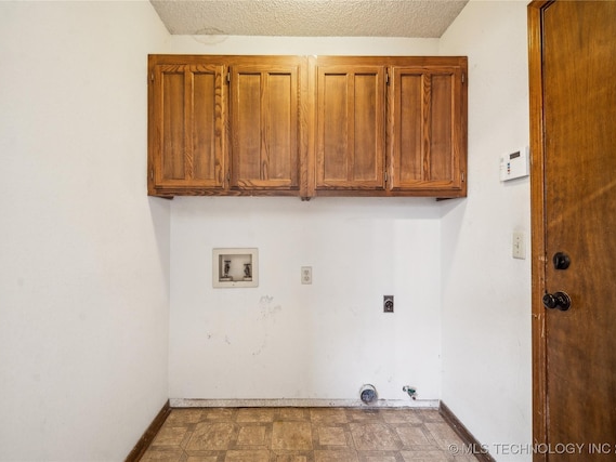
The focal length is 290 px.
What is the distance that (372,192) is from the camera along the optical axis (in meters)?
1.70

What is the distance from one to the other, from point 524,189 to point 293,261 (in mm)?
1320

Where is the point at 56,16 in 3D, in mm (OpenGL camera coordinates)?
(-864, 736, -974)

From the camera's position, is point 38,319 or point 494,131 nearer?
point 38,319

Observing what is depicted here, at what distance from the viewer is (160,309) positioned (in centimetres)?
182

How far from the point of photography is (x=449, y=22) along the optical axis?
1.87m

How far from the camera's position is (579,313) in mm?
1033

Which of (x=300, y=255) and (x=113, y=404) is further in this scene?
(x=300, y=255)

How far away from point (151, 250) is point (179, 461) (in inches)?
44.4

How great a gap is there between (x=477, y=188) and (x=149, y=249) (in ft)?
6.11

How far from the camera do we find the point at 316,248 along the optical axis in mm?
2014

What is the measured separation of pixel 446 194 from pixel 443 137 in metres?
0.32

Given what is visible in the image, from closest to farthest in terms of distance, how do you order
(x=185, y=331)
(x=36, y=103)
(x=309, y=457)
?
(x=36, y=103) → (x=309, y=457) → (x=185, y=331)

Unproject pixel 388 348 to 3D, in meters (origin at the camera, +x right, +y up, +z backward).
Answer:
(0.55, -0.82, -2.03)

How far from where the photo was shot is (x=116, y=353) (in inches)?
52.4

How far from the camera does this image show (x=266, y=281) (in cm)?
200

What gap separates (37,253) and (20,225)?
106 millimetres

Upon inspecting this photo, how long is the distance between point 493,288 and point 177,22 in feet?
7.89

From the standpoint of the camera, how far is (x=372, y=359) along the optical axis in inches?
79.5

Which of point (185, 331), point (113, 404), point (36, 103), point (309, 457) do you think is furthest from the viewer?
point (185, 331)

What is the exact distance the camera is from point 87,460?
112 cm

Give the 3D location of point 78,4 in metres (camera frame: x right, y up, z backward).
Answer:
(-0.86, 0.85, -1.07)

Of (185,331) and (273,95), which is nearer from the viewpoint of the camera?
(273,95)
